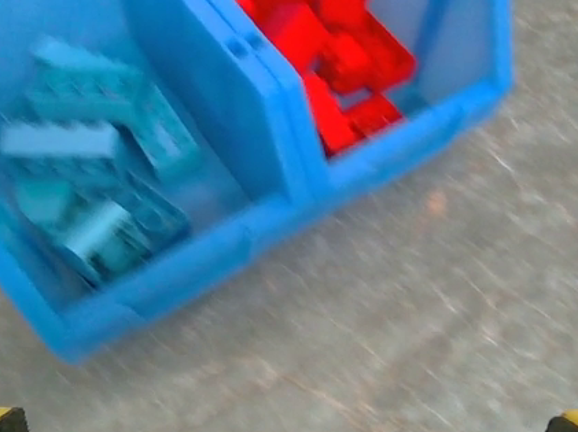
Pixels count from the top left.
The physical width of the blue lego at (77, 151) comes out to 1.2 inches.
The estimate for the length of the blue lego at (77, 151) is 2.6 inches.
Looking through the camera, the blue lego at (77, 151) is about 11.7 inches away.
